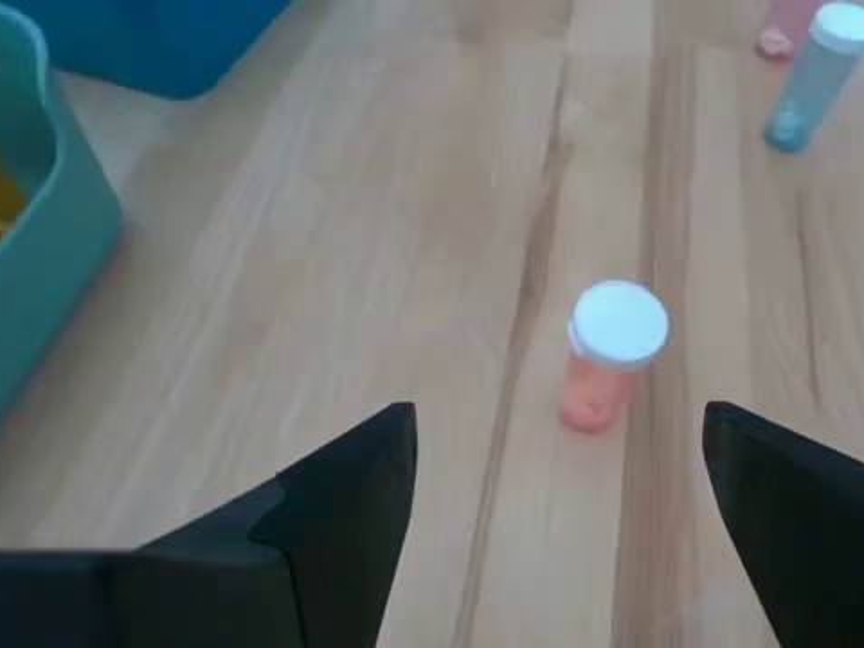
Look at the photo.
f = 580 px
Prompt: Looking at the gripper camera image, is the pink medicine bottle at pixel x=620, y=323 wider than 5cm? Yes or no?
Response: No.

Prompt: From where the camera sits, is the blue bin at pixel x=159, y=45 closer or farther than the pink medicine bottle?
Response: Farther.

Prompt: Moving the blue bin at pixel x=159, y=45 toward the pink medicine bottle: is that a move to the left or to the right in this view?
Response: Right.

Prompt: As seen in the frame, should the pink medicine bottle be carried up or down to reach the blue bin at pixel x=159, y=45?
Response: Up.

